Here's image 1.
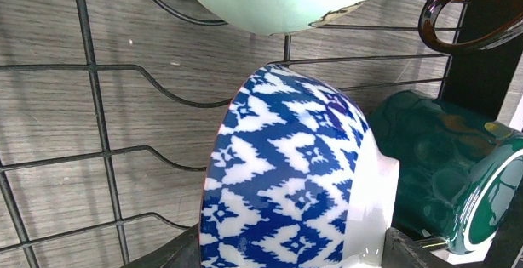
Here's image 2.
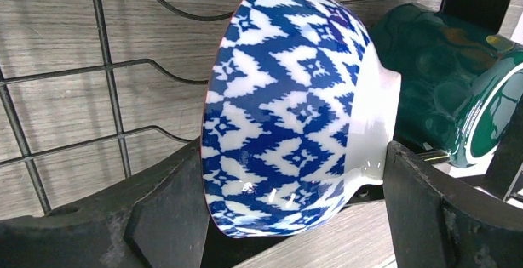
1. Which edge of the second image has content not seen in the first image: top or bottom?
bottom
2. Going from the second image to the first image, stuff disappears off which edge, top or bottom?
bottom
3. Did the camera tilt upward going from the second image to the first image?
yes
